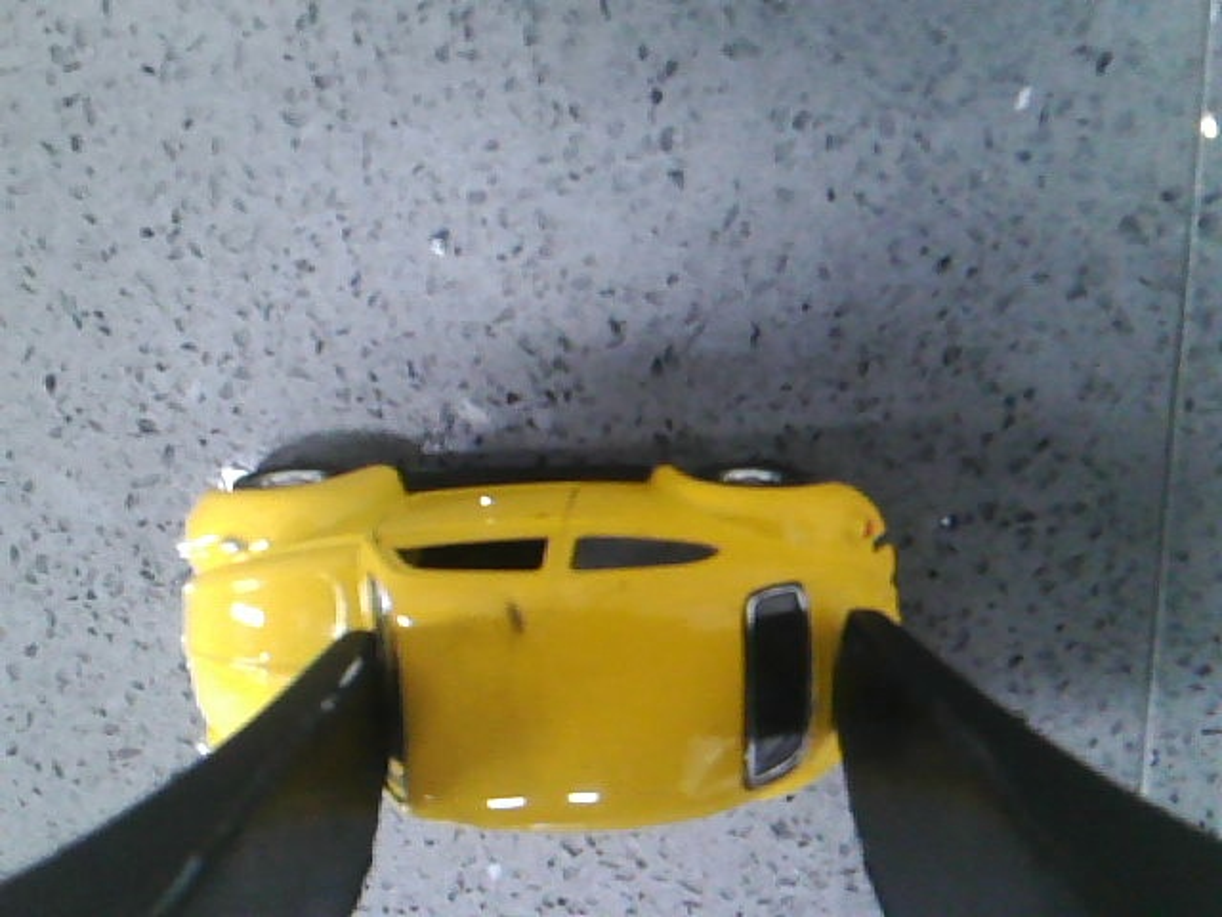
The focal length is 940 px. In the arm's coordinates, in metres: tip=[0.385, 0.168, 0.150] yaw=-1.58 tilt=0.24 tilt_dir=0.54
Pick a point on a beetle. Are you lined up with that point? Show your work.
Beetle: at (543, 650)
Spot straight below the gripper: (629, 694)
Gap right in the image: about -0.010 m
Gap up in the image: about 0.007 m
Image right, in the arm's axes = (cos(yaw), sin(yaw)) = (cos(-1.58), sin(-1.58)) = (-0.009, -1.000)
Image up, in the arm's axes = (-sin(yaw), cos(yaw)) = (1.000, -0.009)
Move = gap right * image right + gap up * image up = -0.010 * (-0.009, -1.000) + 0.007 * (1.000, -0.009) = (0.007, 0.010) m
New position = tip + move = (0.385, 0.168) + (0.007, 0.010) = (0.392, 0.178) m
Length of the move = sqrt(0.007^2 + 0.010^2) = 0.012 m
Lined up (within 0.02 m)? 0.012 < 0.02, so yes
